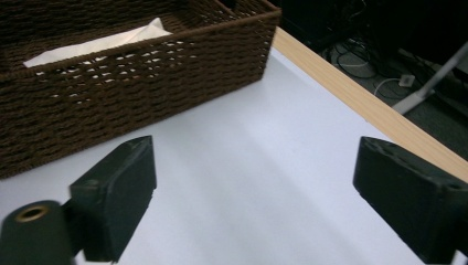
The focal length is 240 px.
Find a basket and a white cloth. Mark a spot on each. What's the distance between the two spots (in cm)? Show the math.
Basket: at (76, 101), depth ≈ 24.3 cm
White cloth: at (150, 31), depth ≈ 42.0 cm
Gap in the image plane ≈ 14.7 cm
Depth gap = 42.0 − 24.3 = 17.7 cm
Total distance = √(gap in the image plane² + depth gap²) = √(14.7² + 17.7²) = 23.0 cm
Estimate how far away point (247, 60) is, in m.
0.35
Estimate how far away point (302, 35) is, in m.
1.65
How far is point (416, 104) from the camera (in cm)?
137.6
